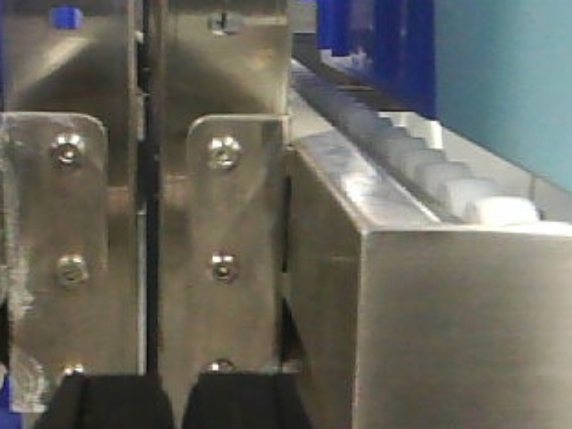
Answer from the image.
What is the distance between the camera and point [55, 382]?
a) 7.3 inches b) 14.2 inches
b
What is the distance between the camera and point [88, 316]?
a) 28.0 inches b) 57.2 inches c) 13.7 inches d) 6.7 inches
c
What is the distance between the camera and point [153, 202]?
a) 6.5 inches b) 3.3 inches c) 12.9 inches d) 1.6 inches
c
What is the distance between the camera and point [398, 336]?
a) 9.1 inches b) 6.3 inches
a
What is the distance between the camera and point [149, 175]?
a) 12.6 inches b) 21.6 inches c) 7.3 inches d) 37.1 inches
a
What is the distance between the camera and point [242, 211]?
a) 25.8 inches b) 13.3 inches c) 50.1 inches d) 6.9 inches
b
